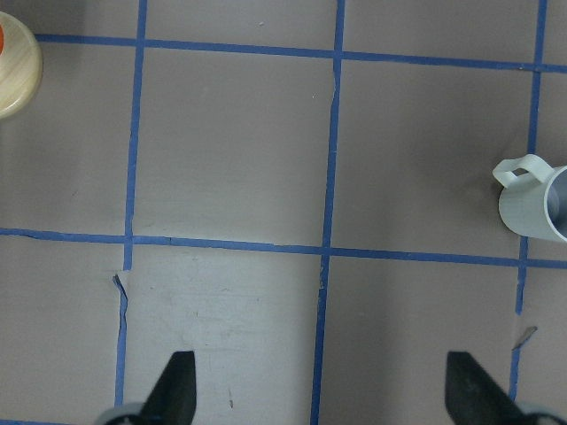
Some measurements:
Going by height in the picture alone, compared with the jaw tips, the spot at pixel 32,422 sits lower.
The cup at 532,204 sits 36.9 cm from the gripper's fingertips.
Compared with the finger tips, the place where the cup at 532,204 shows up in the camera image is higher.
